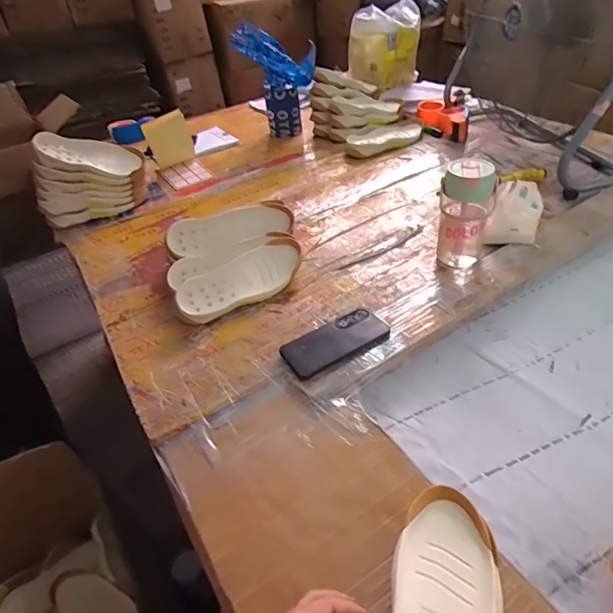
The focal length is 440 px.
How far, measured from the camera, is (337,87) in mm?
1381

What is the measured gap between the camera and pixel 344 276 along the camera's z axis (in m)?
0.853

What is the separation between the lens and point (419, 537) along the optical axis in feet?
1.483

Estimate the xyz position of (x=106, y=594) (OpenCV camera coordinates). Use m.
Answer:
(-0.384, 0.554, 0.851)

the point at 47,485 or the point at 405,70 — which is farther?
the point at 405,70

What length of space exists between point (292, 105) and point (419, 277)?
2.887 ft

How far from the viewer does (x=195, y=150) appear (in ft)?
4.553

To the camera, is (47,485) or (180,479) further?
(47,485)

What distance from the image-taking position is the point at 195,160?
1.351 metres

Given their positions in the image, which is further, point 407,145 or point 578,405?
point 407,145

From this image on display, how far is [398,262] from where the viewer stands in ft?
2.848

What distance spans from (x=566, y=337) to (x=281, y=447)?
509mm

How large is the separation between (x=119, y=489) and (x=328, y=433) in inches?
46.61

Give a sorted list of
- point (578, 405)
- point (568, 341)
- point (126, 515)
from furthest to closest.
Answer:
point (126, 515), point (568, 341), point (578, 405)

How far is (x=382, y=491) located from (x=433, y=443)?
124 mm

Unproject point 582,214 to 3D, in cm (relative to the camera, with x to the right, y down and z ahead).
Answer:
(57.8, -19.3, 93.0)

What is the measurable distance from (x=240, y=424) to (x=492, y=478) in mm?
341

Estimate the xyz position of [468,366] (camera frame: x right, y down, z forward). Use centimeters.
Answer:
(26.2, 9.6, 71.7)

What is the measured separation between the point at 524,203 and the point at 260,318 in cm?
55.3

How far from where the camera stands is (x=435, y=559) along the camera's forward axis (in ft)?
1.437

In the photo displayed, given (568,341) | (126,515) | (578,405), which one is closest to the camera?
(578,405)

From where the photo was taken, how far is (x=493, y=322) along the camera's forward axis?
2.588ft

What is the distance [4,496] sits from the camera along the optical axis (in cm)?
88.0
